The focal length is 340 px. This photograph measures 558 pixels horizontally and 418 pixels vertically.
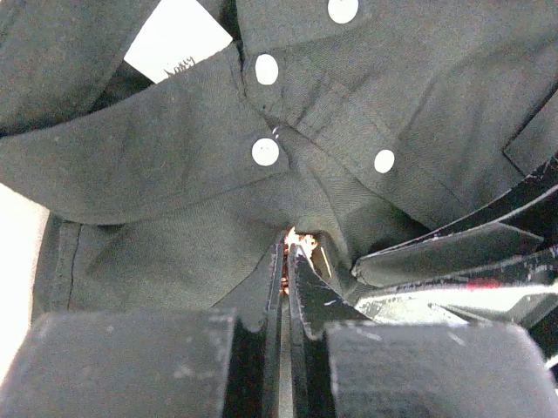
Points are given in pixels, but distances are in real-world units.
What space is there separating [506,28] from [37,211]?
0.744 ft

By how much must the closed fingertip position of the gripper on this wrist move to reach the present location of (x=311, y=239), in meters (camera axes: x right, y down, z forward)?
(0.013, -0.004, 0.023)

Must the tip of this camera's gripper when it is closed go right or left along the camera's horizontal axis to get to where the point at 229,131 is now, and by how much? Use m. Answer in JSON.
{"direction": "left", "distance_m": 0.023}

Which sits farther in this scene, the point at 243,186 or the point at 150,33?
the point at 243,186

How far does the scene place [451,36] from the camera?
5.99 inches

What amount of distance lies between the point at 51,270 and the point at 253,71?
0.378 feet

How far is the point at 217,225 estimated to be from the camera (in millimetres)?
151

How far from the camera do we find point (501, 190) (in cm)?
20.7

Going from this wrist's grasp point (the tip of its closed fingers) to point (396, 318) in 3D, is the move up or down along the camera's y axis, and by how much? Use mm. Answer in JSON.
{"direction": "down", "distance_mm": 33}

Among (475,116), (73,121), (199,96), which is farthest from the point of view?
(475,116)

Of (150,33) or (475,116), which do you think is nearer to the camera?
(150,33)

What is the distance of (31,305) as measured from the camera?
0.490 feet

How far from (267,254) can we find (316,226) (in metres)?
0.045

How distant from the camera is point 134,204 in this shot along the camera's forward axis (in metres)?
0.133

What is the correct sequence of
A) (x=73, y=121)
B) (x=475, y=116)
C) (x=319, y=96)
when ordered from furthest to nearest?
(x=475, y=116), (x=319, y=96), (x=73, y=121)

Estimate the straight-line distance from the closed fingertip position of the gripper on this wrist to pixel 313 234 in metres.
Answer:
0.029

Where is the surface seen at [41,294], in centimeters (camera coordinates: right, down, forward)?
(-10.3, 3.6, 14.4)

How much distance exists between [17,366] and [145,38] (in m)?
0.116

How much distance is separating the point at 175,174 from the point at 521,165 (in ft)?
0.663

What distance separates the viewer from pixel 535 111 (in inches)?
7.79

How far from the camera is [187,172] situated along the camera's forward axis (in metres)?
0.139

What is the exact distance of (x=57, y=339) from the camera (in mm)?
32

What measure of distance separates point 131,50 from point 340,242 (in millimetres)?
126

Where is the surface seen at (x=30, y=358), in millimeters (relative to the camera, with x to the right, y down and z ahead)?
(-24, 14, 32)

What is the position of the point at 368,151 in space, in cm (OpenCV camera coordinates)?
(4.1, -2.8, 16.5)

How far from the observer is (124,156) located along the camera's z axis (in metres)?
0.119
